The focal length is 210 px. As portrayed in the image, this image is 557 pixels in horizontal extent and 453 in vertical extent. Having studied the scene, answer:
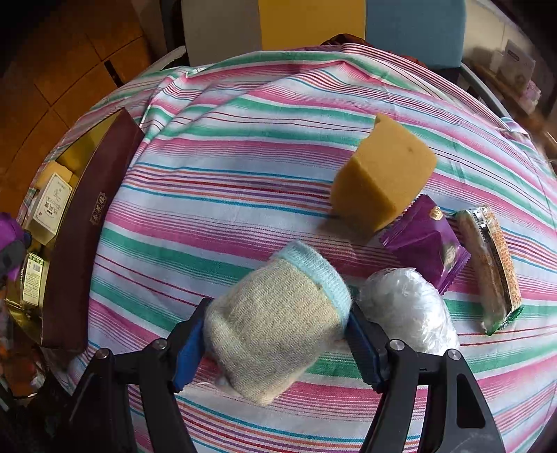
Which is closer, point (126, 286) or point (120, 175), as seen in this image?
point (126, 286)

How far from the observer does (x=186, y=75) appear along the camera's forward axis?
26.6cm

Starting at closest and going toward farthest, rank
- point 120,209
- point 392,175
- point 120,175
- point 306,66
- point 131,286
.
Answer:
1. point 392,175
2. point 131,286
3. point 120,209
4. point 120,175
5. point 306,66

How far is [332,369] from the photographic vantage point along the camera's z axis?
0.353 feet

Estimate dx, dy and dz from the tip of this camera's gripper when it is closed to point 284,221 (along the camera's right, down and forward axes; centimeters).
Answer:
(0.4, -5.2, 1.9)

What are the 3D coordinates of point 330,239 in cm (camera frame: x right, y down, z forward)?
(3.6, -0.3, 14.0)

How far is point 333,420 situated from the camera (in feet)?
0.307

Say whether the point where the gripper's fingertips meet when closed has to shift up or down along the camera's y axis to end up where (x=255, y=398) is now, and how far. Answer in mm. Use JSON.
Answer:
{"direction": "down", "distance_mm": 32}

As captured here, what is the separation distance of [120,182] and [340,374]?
268mm

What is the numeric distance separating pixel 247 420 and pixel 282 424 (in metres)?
0.022

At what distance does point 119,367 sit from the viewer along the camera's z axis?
5.6 cm

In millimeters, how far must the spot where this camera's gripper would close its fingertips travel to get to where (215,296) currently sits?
41

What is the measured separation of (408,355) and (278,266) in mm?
69

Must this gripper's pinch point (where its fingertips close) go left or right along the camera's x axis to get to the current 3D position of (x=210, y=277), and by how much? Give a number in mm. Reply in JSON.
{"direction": "left", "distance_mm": 46}

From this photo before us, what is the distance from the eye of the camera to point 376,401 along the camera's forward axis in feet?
0.308

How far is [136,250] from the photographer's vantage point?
15.0 centimetres

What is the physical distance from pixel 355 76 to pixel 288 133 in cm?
16.0

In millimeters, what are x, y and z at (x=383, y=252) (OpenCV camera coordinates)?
(71, 6, 132)

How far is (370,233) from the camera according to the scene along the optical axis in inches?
4.92

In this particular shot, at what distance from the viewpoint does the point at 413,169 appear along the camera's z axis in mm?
103

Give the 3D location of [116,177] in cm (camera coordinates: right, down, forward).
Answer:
(-17.6, -7.2, 17.7)

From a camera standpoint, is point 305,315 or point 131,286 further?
point 131,286

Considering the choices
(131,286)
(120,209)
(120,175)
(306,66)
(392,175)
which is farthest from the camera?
(306,66)

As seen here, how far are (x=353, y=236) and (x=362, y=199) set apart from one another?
0.121 ft

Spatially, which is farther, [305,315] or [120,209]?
[120,209]

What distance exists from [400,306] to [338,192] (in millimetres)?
74

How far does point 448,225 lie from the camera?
0.100 meters
